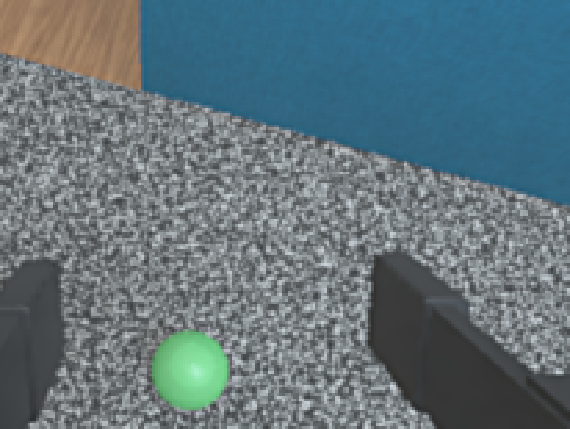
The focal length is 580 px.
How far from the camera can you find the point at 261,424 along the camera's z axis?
31.1 cm

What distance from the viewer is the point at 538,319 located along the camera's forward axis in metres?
0.373

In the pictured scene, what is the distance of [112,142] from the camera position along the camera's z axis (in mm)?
353

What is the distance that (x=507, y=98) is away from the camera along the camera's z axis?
2.794 ft
